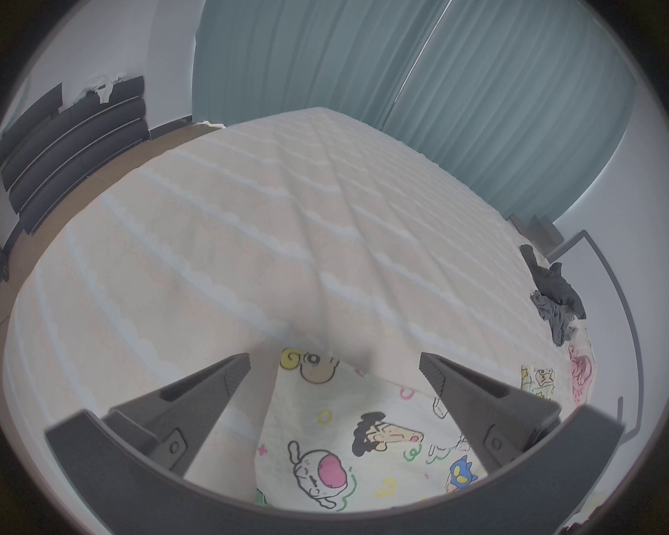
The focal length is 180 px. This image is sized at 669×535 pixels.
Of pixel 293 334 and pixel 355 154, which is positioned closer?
pixel 293 334

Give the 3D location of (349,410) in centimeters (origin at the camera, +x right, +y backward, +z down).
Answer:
(1.1, -11.2, 10.5)

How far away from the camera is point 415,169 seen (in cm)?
56.3

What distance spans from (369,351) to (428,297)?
0.122m

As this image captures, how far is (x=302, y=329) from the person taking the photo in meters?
0.149

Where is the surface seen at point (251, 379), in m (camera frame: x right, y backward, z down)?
(-0.063, -0.115, 0.084)

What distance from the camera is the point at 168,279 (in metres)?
0.131

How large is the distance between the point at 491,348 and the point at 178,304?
0.402m

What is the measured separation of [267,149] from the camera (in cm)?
30.8

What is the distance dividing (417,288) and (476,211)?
653mm

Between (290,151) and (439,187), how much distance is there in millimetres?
505

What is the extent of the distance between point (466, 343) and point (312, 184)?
33.0cm

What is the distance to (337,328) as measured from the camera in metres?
0.160

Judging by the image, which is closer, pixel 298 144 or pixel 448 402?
pixel 448 402

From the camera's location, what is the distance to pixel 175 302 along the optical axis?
124mm

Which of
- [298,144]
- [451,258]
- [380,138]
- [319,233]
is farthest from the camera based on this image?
[380,138]

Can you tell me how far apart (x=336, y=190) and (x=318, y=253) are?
0.140m

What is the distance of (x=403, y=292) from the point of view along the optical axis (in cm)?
21.3

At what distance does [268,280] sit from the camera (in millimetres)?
165

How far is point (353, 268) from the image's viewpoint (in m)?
0.204

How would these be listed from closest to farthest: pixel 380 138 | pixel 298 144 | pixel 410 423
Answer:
pixel 410 423, pixel 298 144, pixel 380 138

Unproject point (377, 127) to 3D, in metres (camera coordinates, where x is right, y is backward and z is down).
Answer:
(0.278, -0.968, -0.906)

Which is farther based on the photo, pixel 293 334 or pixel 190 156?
pixel 190 156
